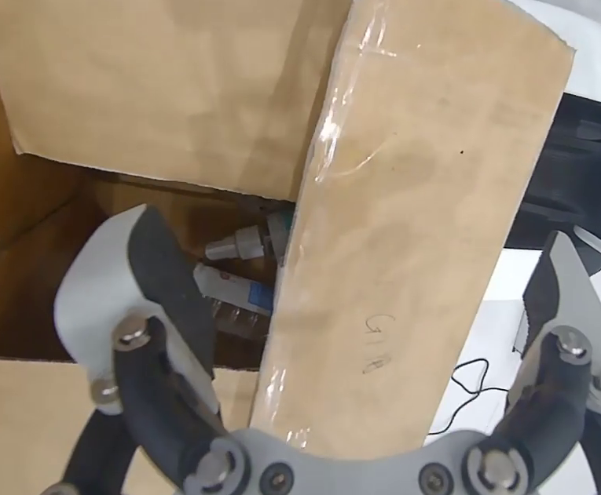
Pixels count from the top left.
Query: Quick one: depth of point 119,259?
Result: 0.098 m
Query: Compare the depth of point 590,139 and point 137,259. Which is farther?
Result: point 590,139
Query: Quick one: depth of point 203,10?
Result: 0.137 m
Query: distance between point 119,259 and point 590,139?
Result: 0.795 m
Query: How much further from the lens than point 553,313 is point 143,224?
Result: 0.023 m
Query: Estimate the true distance between point 553,313 and point 203,10.
Result: 0.153 m
Query: Estimate the distance between the camera and point 146,25.
Result: 0.141 m
